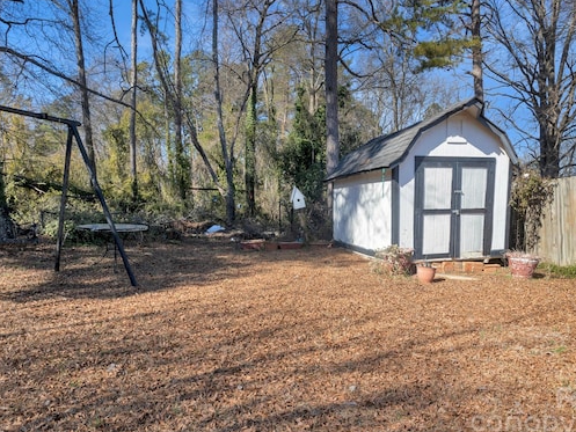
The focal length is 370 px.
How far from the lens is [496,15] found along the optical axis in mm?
11381

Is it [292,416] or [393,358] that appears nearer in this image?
[292,416]

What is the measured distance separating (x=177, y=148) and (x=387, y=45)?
28.5 ft

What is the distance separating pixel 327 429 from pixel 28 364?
2380 millimetres

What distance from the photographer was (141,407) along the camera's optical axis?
242cm

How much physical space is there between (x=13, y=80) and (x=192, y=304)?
736cm

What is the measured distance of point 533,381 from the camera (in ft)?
8.63

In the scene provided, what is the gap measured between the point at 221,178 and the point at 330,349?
45.5 ft

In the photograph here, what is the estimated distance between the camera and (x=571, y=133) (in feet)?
35.8

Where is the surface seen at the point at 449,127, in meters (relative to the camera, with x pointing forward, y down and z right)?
(6.99, -1.69, 3.09)

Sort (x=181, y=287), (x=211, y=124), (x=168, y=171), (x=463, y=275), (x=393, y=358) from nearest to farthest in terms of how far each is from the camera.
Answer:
(x=393, y=358)
(x=181, y=287)
(x=463, y=275)
(x=168, y=171)
(x=211, y=124)

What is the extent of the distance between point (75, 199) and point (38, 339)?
7.72 metres

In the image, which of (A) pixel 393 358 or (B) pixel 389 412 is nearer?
(B) pixel 389 412

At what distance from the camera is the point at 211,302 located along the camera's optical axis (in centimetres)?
469

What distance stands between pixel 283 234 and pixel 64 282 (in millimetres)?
6838

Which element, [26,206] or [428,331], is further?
[26,206]

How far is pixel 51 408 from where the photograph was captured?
241cm

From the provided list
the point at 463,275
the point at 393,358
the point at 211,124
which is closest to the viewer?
the point at 393,358

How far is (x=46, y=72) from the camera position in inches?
331

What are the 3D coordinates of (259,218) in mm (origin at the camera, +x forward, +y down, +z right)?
(14014, 75, -1066)

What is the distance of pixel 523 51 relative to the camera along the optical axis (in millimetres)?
11112

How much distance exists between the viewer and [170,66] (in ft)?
55.5

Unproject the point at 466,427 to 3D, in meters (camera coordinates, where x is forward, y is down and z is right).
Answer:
(2.15, 1.23, 1.04)
